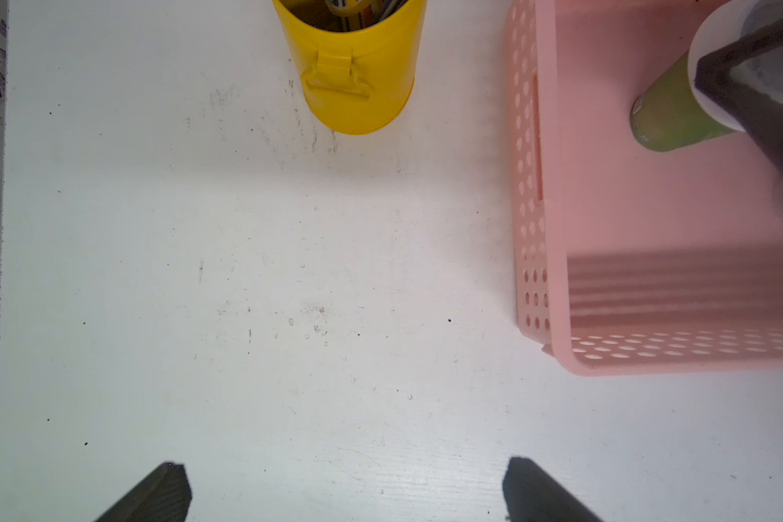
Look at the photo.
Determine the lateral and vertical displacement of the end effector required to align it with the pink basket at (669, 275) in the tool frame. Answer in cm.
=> Go 24.4 centimeters to the right and 2.2 centimeters down.
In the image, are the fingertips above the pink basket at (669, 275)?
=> No.
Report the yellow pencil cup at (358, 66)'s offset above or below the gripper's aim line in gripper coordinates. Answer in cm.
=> Shift 10.4 centimeters up.
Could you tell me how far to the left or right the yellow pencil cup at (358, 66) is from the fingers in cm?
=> Best guess: 0.6 centimeters to the right.
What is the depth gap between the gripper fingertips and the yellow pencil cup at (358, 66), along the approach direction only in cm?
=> 15.2 centimeters.
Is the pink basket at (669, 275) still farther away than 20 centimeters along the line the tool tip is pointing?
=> no
